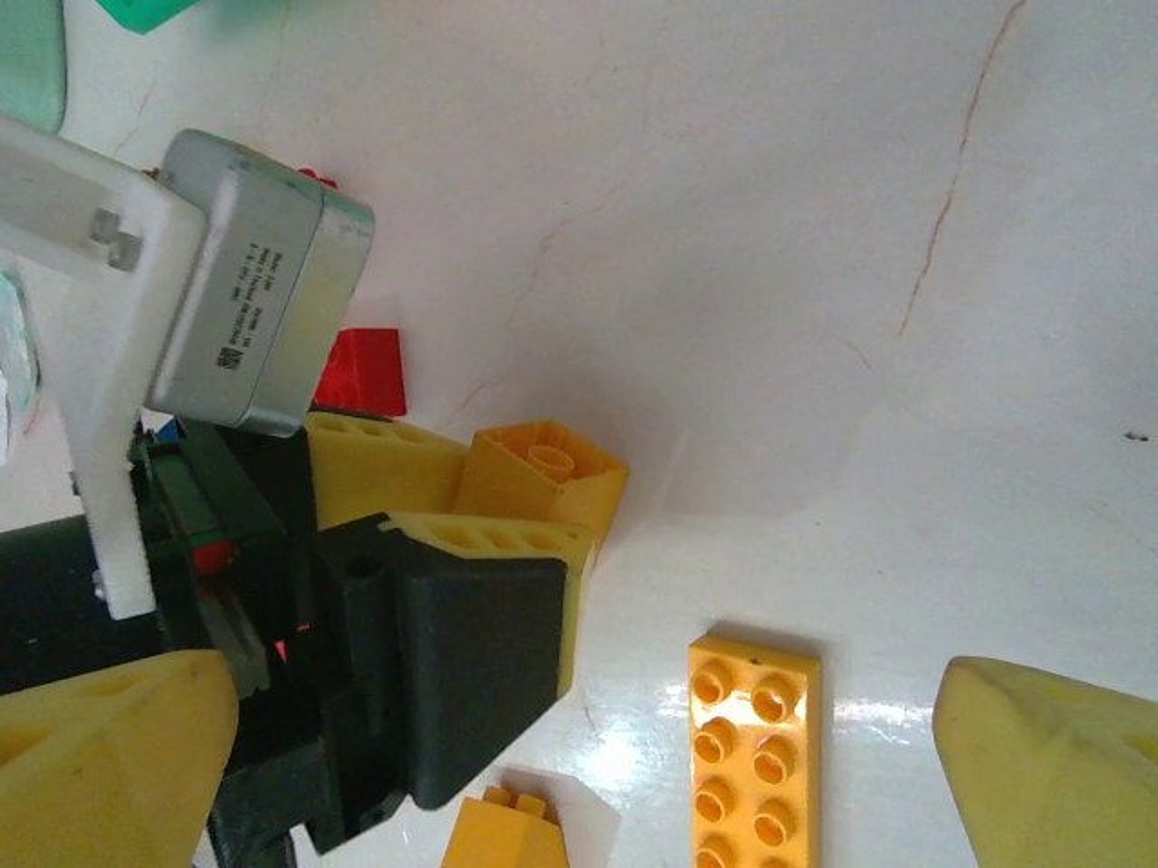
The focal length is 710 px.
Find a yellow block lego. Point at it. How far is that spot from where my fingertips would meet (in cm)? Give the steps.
Where the fingertips would meet: at (585, 688), depth ~ 9.4 cm
Yellow block lego: at (753, 697), depth ~ 16.7 cm
Ahead = object depth - fingertip depth = 16.7 - 9.4 = 7.3 cm
Right of the fingertips ~ 4.1 cm
Down from the fingertips ~ 2.8 cm
Total distance = sqrt(ahead**2 + right**2 + down**2) = sqrt(7.3**2 + 4.1**2 + 2.8**2) = 8.8 cm
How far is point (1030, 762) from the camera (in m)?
0.075
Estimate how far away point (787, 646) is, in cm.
17.5
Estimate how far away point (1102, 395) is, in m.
0.131
